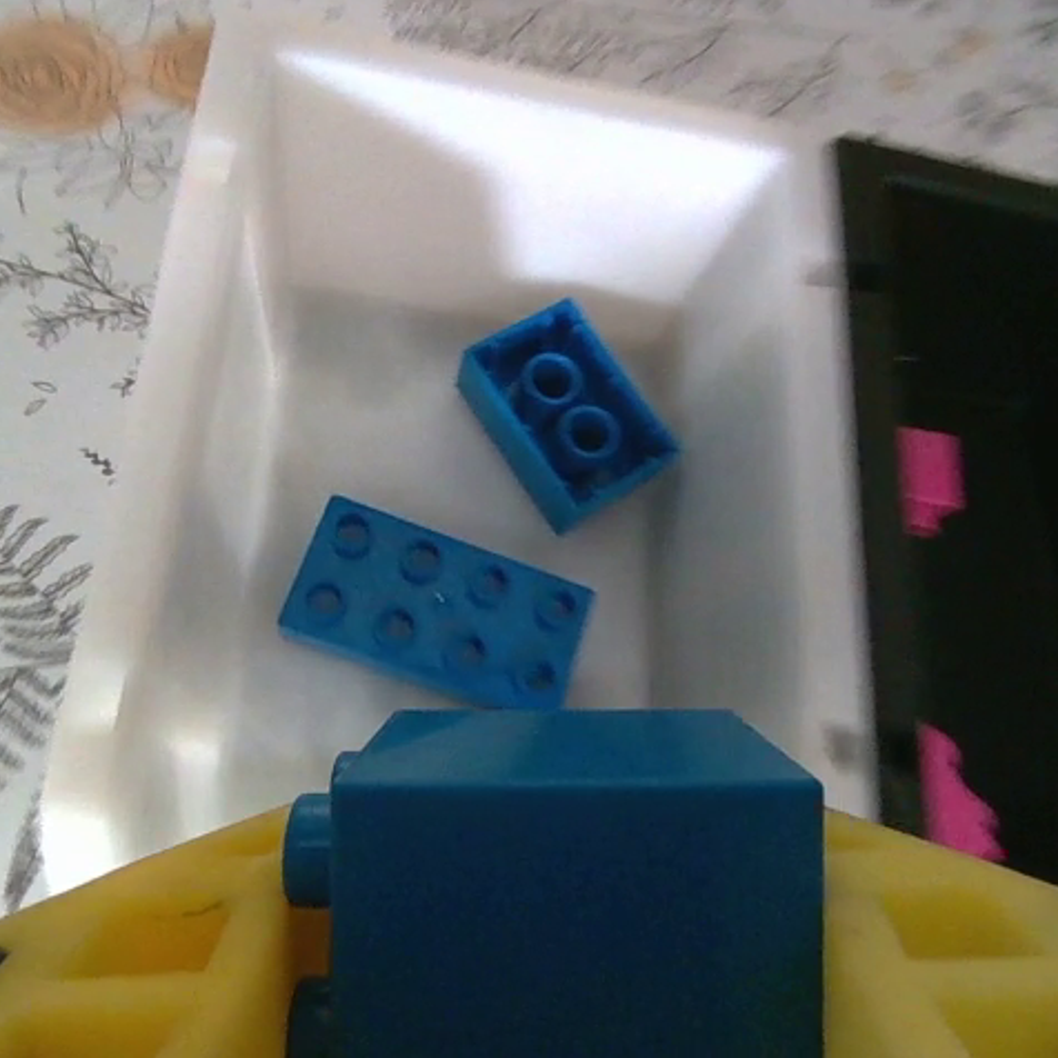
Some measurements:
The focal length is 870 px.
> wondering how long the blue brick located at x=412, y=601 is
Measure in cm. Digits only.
6.2
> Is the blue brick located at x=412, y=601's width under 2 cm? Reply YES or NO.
NO
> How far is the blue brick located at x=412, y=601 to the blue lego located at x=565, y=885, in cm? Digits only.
12.8
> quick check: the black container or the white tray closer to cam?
white tray
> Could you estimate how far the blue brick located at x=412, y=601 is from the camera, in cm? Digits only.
18.7
